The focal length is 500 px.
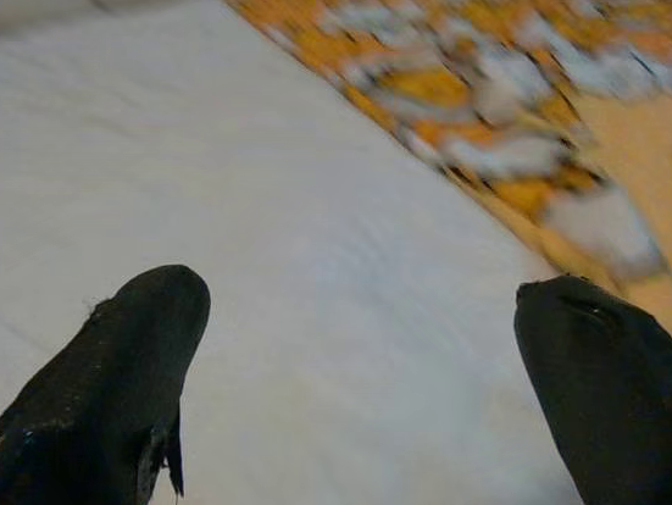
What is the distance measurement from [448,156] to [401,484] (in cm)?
32.6

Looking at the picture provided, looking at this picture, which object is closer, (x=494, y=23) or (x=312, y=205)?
(x=312, y=205)

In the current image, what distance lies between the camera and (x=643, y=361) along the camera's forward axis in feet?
0.227

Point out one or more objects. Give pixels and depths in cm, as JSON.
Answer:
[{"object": "blanket", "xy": [512, 96], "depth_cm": 56.7}]

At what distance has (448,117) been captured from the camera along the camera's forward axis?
1.809ft

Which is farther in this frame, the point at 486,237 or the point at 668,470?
the point at 486,237

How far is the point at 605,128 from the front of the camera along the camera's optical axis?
0.494m

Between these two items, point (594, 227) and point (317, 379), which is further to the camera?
point (594, 227)

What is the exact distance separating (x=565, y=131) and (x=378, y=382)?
337 millimetres

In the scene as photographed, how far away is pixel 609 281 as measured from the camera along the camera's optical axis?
1.175ft

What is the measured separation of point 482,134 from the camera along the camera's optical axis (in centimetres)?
51.9

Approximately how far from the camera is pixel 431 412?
0.983ft

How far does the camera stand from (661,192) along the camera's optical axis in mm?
418

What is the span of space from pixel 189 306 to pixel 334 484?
0.713ft

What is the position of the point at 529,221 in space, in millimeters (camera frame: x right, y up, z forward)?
(158, 25, 416)

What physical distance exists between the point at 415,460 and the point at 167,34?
32.29 inches

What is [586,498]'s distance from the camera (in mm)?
77

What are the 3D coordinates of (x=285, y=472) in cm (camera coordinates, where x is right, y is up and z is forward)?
(-2.8, -12.3, 27.8)
